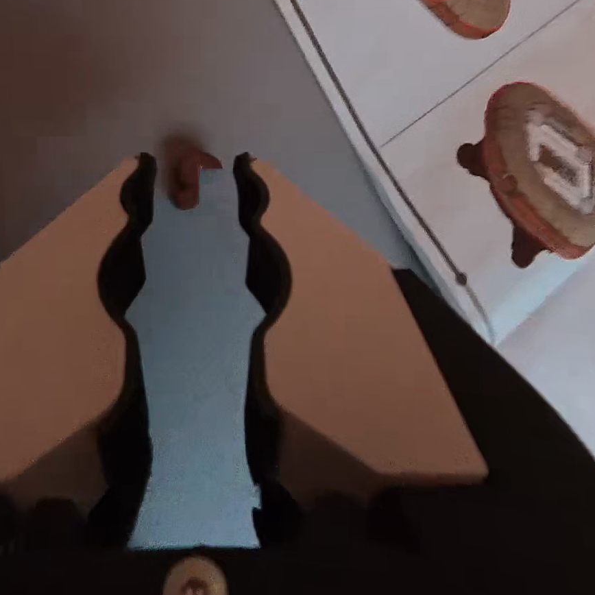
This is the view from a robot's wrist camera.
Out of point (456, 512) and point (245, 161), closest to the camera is point (456, 512).
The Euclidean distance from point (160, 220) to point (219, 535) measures 10.8 cm.
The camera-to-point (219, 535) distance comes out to 19.9 cm.
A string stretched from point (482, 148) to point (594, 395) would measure 12.7 cm.
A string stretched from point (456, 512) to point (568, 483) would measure 1.4 cm.
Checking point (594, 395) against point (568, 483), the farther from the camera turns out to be point (594, 395).
